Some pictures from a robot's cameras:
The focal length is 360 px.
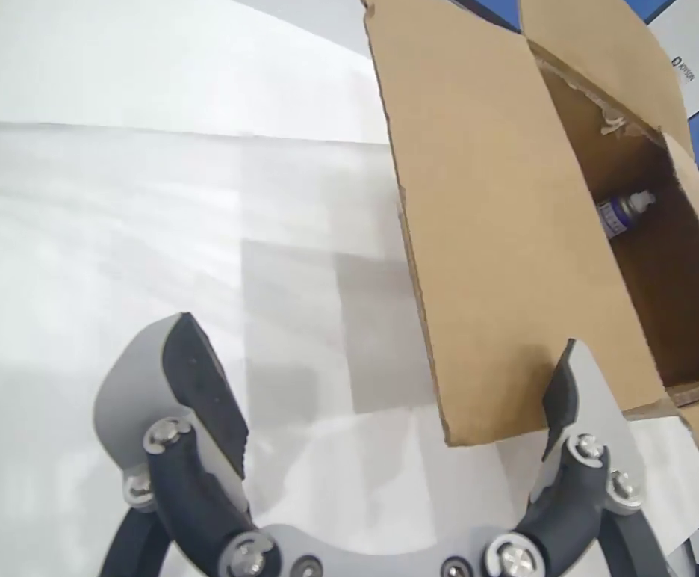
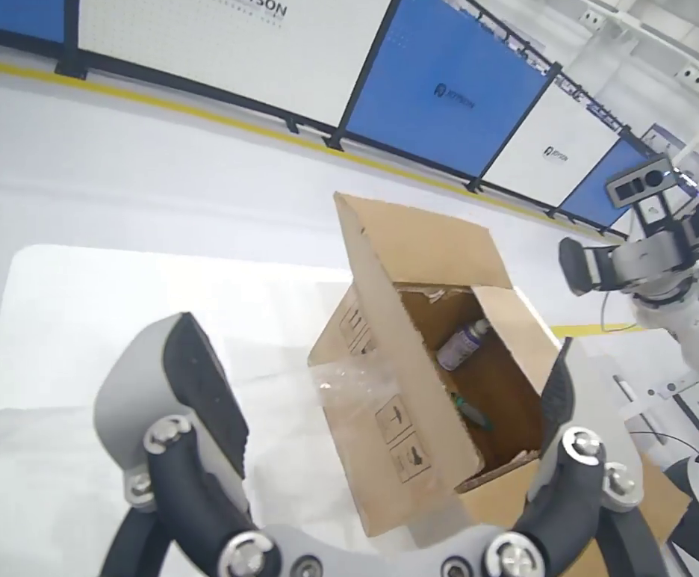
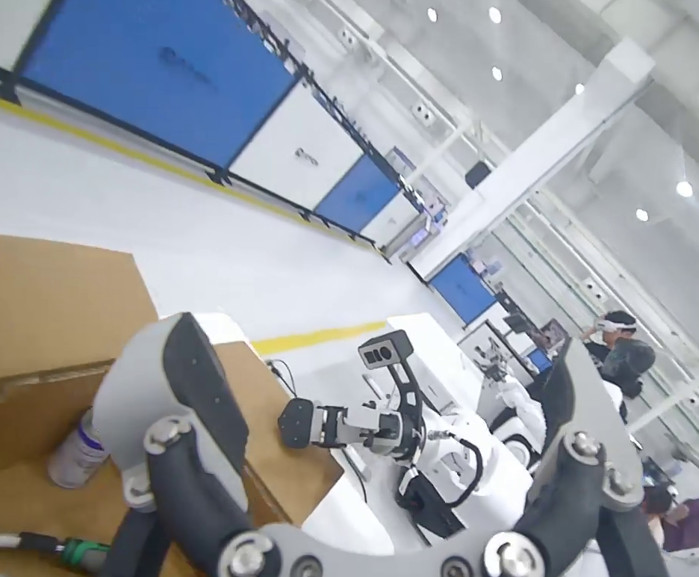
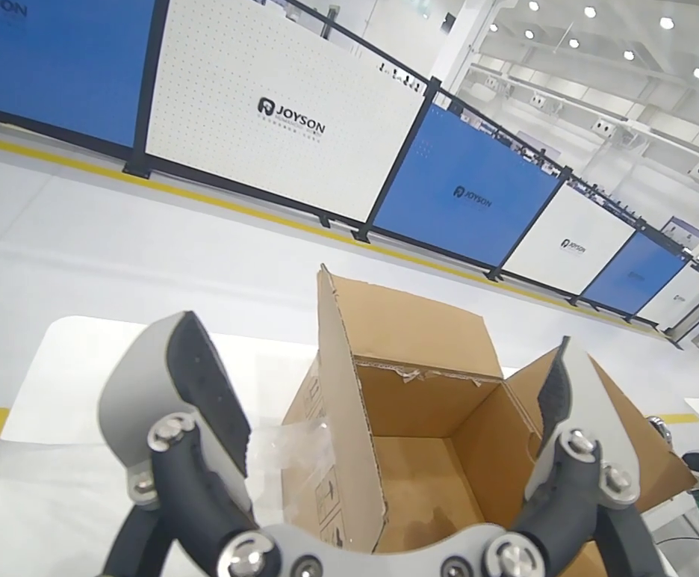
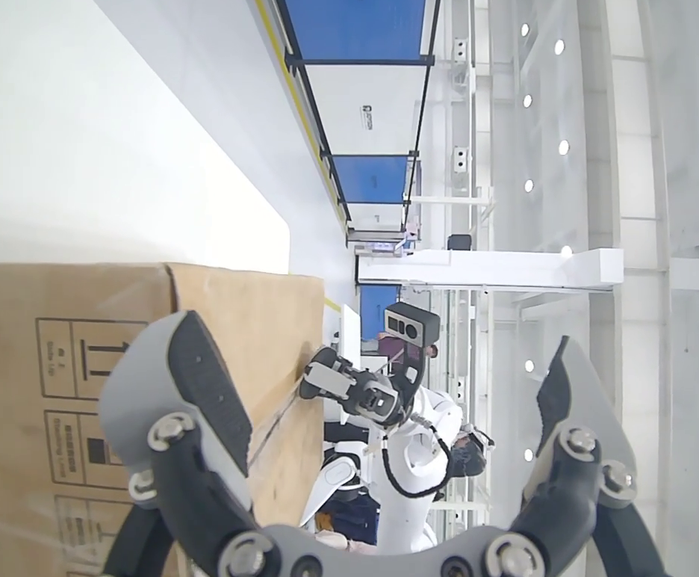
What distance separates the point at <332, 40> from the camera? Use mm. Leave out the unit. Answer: 2739
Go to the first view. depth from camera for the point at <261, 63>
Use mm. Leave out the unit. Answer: 347
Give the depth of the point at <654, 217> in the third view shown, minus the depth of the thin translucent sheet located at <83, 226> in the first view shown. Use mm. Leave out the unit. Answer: 5465
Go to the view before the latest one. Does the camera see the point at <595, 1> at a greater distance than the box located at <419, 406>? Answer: Yes
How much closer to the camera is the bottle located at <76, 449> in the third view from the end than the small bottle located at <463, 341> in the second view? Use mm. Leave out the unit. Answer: 196
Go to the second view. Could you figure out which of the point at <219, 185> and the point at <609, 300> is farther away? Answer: point at <609, 300>
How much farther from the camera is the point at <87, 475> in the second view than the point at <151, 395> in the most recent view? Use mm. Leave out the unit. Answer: 230
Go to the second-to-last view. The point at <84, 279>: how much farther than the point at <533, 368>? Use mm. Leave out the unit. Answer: 972
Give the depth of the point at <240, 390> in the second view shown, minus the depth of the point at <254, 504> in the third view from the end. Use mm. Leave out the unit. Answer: 82
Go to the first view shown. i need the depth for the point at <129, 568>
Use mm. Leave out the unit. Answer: 67
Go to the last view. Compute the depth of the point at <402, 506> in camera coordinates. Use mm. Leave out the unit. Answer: 458
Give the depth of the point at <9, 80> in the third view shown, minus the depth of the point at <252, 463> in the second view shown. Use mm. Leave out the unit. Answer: 1466
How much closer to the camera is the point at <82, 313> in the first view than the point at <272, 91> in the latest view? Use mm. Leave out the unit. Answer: 2466
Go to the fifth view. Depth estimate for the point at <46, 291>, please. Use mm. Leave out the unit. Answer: 139
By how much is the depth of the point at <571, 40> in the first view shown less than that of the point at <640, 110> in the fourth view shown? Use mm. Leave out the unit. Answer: 5378
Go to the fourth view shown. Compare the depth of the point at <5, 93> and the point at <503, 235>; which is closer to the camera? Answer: point at <5, 93>
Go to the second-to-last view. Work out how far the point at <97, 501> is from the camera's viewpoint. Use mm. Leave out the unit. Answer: 343
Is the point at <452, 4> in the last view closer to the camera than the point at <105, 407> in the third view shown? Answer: No
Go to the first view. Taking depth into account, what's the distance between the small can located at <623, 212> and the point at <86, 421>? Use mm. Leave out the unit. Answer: 481
